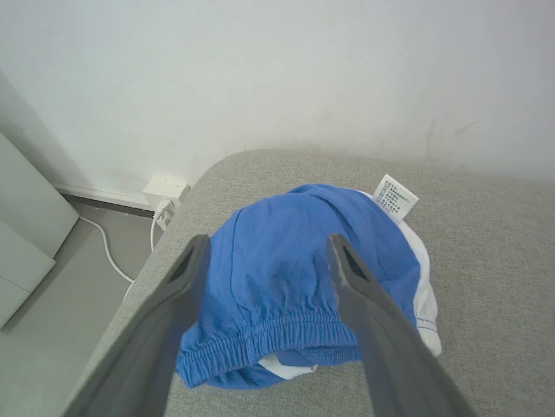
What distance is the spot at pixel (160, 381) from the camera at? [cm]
6.3 cm
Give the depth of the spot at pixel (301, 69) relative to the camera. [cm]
35.9 cm
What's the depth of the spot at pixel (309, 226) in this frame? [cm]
18.0 cm
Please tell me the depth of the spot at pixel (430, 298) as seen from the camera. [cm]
19.1 cm
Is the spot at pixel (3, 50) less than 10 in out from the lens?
no
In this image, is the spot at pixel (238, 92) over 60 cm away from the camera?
no
